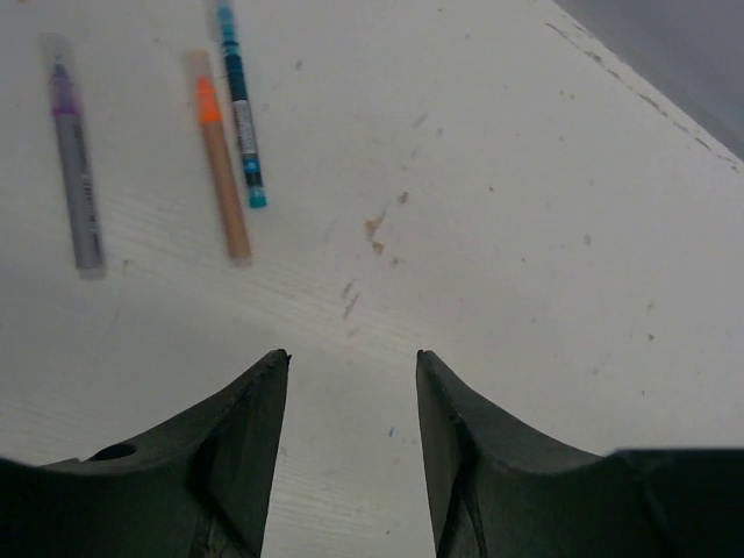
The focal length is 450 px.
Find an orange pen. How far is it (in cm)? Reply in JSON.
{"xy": [219, 167], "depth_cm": 24.9}
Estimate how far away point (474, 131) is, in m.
0.318
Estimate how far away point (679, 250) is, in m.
0.398
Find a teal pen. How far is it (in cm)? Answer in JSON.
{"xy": [242, 106], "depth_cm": 25.1}
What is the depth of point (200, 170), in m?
0.249
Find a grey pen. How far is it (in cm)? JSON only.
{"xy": [71, 167], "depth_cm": 22.2}
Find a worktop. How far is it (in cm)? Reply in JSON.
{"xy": [522, 233], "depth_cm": 33.2}
